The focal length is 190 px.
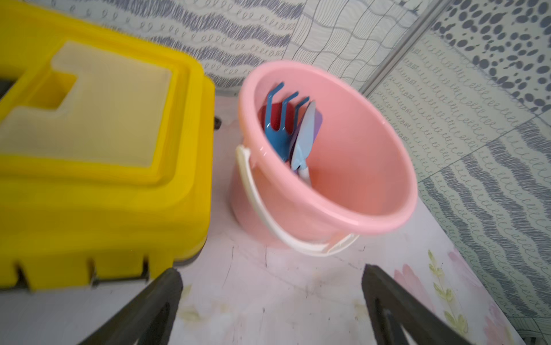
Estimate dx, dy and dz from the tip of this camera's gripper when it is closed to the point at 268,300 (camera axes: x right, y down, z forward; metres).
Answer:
(-0.004, 0.118, 0.167)

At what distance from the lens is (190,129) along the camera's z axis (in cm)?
13.7

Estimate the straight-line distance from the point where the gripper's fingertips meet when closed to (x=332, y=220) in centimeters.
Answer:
6.8

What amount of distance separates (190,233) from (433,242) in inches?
22.24

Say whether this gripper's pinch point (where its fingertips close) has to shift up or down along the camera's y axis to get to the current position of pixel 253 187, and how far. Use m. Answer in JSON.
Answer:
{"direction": "up", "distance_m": 0.036}

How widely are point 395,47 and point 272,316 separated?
739mm

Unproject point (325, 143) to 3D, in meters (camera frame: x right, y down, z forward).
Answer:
(0.090, -0.039, 0.322)

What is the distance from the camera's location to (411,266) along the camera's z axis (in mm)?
393

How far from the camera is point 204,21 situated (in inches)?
13.42

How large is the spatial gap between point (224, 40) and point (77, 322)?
0.434 m

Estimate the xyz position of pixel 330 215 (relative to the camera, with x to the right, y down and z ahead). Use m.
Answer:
(0.044, 0.033, 0.144)

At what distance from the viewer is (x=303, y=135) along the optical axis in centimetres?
26.6

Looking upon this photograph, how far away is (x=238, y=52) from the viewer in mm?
412

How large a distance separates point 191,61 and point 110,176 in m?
0.119

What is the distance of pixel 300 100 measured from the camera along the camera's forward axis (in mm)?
286

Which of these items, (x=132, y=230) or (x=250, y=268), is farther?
(x=250, y=268)

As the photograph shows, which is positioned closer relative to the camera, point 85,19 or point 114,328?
point 114,328

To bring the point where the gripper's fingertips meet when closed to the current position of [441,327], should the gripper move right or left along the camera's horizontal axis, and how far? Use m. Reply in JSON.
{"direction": "right", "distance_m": 0.053}

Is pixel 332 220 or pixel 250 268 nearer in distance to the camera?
pixel 332 220

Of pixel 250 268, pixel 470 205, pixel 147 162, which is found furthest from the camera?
pixel 470 205

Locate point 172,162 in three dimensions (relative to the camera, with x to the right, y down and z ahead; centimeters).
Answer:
(-6.2, -0.3, 12.0)

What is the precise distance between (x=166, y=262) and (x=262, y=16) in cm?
41.8

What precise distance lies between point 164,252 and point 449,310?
0.525m

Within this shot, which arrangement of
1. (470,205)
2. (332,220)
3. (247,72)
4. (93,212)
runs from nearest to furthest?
(93,212) < (332,220) < (247,72) < (470,205)

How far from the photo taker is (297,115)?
0.953 ft

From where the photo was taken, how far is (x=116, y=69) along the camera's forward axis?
0.141 metres

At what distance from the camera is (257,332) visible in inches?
9.39
